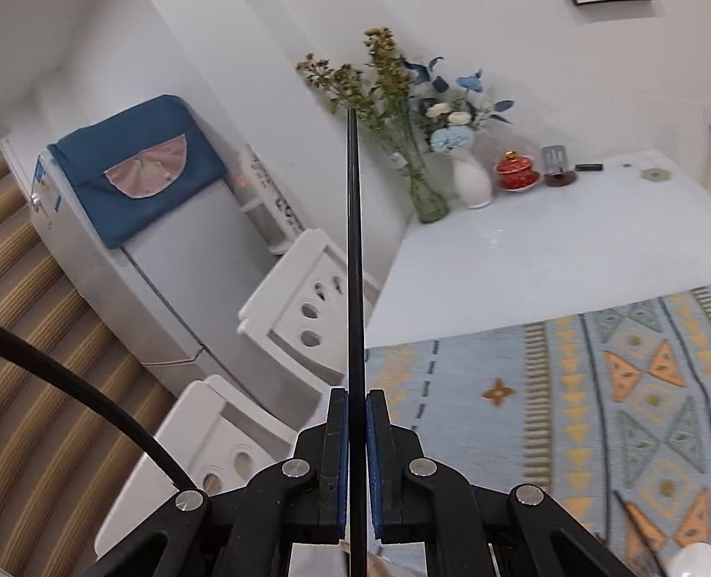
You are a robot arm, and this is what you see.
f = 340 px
**Estimate the camera's range to the surface at x=582, y=108.**
The distance from the camera to the surface at x=582, y=108 is 65.6 cm.

**Give me the direct distance from the surface at x=90, y=142 to the surface at x=114, y=456.**
The segment joining the surface at x=90, y=142 and the surface at x=114, y=456 has a length of 124.7 cm.

**If I'm looking through this camera, how far away is the surface at x=281, y=27?**
In camera coordinates, the surface at x=281, y=27 has a depth of 67.5 cm.

**Say the depth of the surface at x=90, y=142.**
In camera coordinates, the surface at x=90, y=142 has a depth of 70.9 cm.

**Please identify which of the surface at x=316, y=532 and the surface at x=114, y=456 is nearest the camera.**
Of the surface at x=316, y=532 and the surface at x=114, y=456, the camera is closer to the surface at x=316, y=532.

